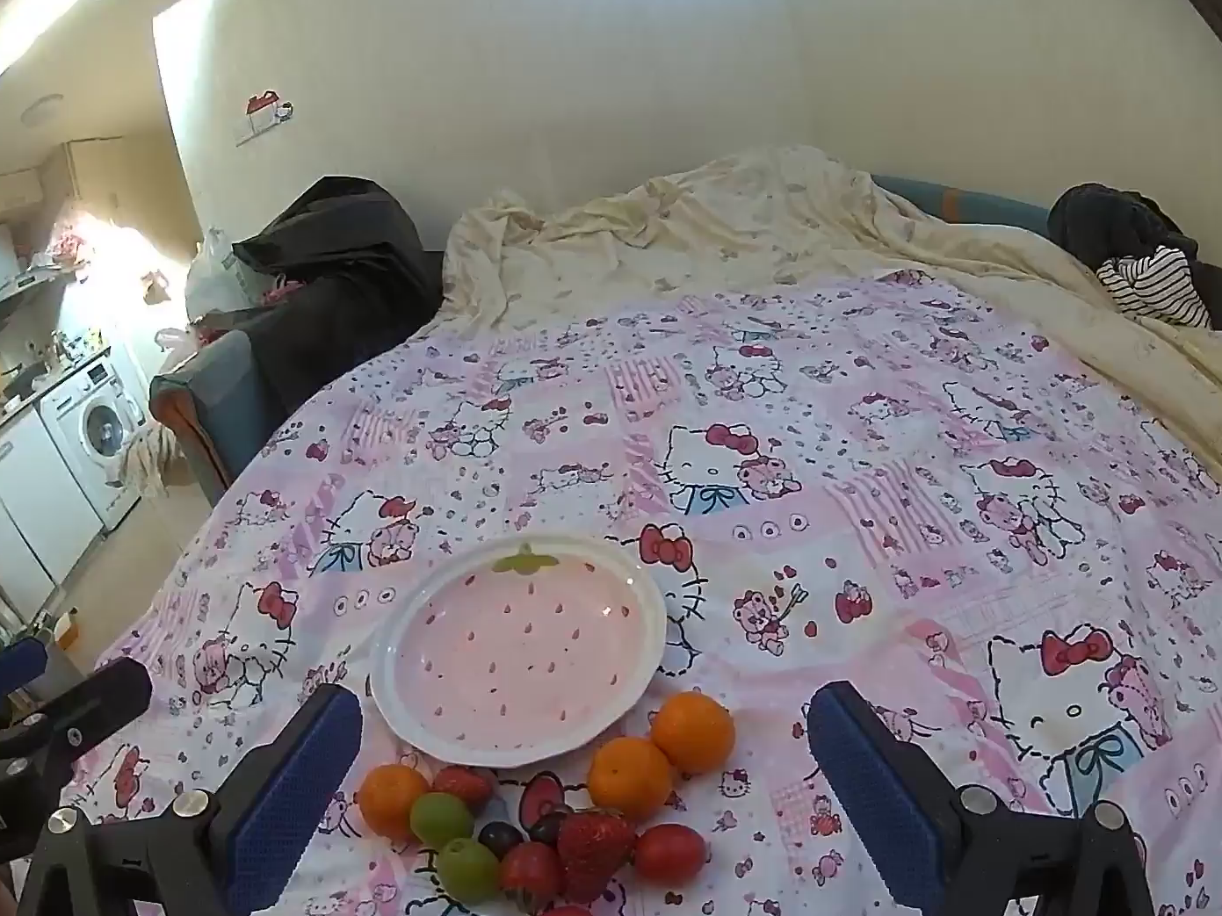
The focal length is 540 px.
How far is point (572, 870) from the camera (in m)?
0.212
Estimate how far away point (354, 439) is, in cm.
59.8
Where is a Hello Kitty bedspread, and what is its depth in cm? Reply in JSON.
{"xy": [868, 482], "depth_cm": 38.7}
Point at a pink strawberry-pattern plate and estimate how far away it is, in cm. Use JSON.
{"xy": [531, 640], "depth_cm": 37.0}
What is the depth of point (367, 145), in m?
1.205
